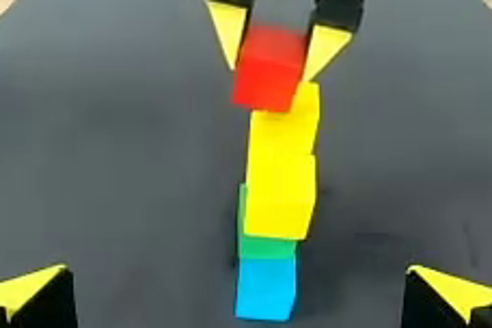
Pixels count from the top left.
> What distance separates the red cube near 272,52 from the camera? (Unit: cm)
23 centimetres, roughly.
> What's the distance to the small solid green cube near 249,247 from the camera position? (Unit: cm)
Its depth is about 23 centimetres.
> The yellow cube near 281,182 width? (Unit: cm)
Looks like 3 centimetres.
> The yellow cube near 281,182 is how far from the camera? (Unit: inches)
Its depth is about 8 inches.
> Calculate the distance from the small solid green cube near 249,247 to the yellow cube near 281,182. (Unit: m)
The distance is about 0.05 metres.
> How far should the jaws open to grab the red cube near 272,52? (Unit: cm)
Maybe 3 centimetres.
